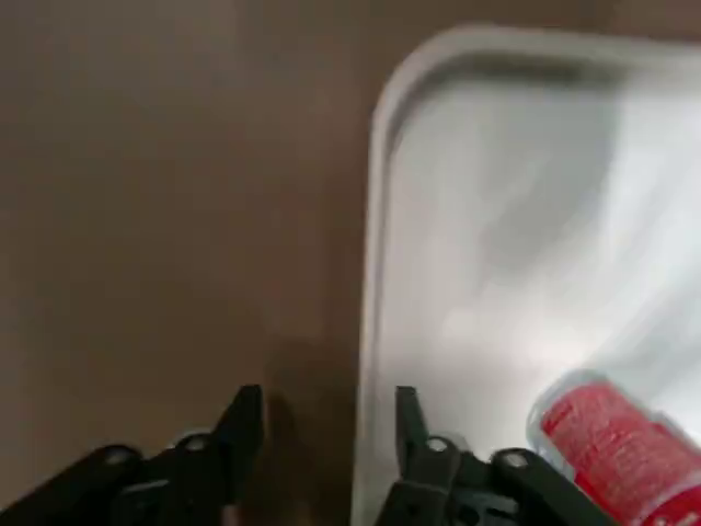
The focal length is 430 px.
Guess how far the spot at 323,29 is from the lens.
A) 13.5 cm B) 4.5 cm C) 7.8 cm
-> A
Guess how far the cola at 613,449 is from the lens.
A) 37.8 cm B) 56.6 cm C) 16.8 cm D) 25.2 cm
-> C
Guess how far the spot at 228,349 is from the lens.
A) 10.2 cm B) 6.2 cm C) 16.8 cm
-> C
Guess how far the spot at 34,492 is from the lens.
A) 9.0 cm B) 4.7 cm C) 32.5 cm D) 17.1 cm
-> A
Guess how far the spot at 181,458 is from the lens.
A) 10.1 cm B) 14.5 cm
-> A
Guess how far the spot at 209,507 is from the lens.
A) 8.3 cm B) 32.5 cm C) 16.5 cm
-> A
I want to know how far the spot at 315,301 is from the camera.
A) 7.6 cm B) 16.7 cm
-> B
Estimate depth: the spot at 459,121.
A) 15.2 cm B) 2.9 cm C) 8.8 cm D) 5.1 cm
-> A
